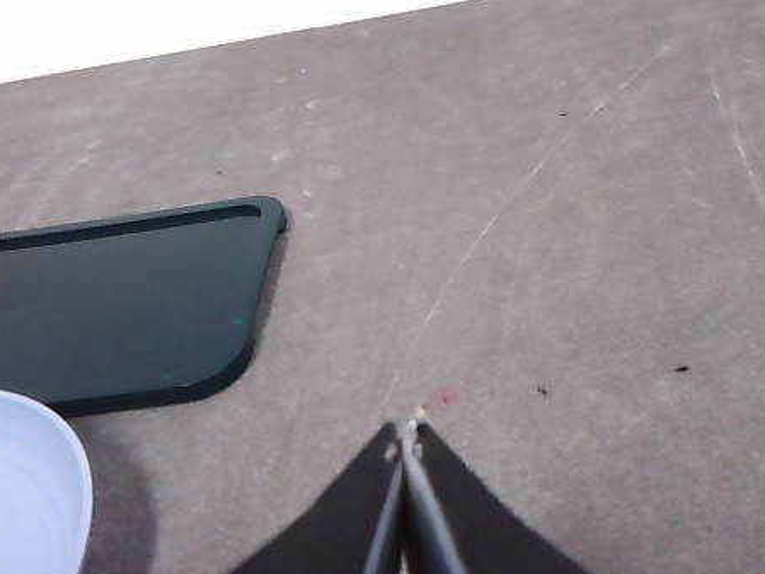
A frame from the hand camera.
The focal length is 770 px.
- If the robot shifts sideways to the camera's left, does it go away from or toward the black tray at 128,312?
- toward
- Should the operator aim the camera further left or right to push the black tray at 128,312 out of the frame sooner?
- right
